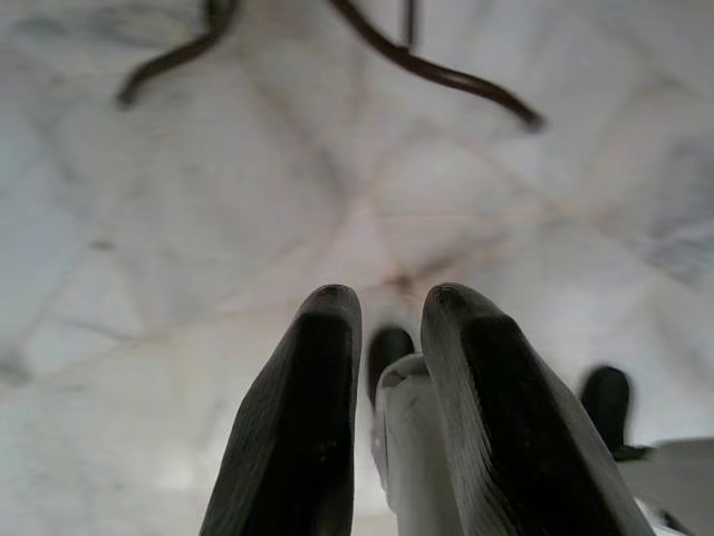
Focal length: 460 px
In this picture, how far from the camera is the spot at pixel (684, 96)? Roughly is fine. 30 in.
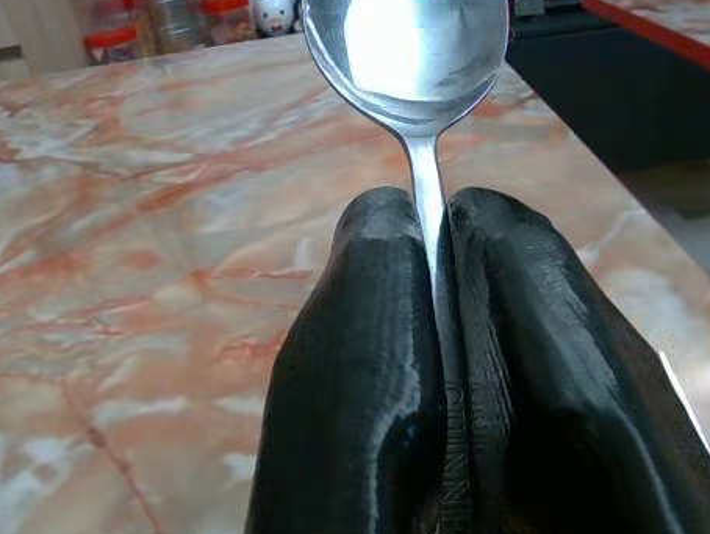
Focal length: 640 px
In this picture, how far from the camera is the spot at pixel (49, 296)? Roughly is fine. 14 in.
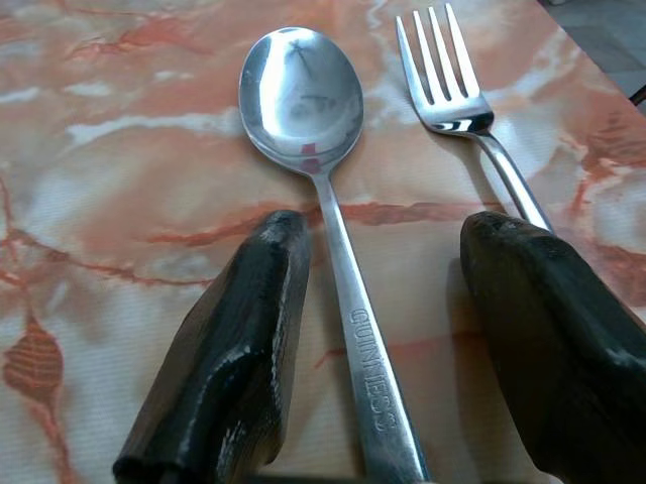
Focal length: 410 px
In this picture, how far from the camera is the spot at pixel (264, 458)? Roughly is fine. 3 in.
